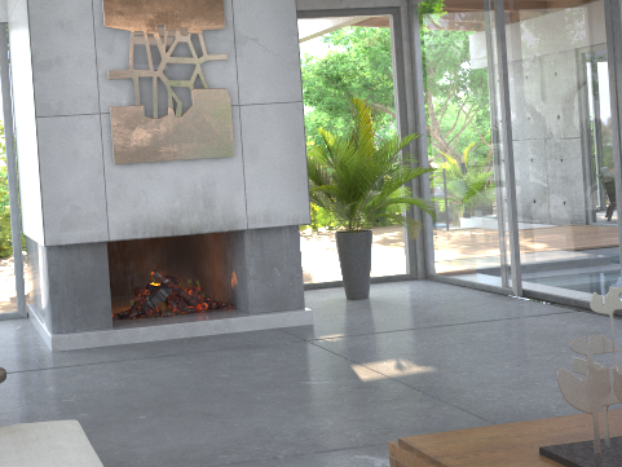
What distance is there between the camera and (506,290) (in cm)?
991

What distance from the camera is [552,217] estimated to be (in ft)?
30.4

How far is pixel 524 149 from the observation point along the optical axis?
9.59 m

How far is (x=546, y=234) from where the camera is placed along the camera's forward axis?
9387mm

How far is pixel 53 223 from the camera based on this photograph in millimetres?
8227

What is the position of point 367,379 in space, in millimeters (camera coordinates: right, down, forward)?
(319, 834, 6687)

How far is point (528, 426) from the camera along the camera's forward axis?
4.00 metres

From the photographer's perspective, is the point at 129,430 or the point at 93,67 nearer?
the point at 129,430

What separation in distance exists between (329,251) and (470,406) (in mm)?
5395

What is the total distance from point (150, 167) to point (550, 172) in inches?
125

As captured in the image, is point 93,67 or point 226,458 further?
point 93,67

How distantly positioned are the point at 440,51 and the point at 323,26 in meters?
1.17

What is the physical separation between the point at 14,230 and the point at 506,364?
200 inches

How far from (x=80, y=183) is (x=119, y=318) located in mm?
1284

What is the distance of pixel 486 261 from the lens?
10213mm

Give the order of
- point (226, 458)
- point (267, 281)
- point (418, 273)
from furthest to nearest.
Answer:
1. point (418, 273)
2. point (267, 281)
3. point (226, 458)

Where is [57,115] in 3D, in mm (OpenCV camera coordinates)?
(-1843, -855, 8197)

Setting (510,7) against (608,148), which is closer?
(608,148)

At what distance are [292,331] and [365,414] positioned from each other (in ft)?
9.18

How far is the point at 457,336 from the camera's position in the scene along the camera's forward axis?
7.97 meters

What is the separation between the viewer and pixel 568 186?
9.01 m

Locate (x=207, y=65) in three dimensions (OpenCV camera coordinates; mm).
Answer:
(-776, -1263, 8536)

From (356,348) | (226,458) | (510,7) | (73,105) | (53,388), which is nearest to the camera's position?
(226,458)
